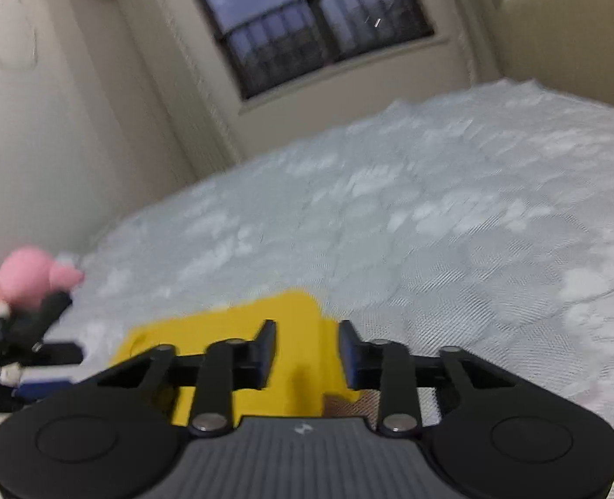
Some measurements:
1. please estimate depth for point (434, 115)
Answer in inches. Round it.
32 in
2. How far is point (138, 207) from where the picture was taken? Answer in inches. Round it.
65 in
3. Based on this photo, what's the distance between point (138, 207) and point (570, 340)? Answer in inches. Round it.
75 in
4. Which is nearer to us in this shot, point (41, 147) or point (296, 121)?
point (41, 147)
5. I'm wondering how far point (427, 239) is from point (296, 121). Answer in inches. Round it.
73 in
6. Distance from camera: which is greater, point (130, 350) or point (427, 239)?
point (427, 239)
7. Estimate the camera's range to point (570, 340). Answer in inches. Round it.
7 in
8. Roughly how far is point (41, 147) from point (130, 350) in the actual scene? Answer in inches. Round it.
59 in
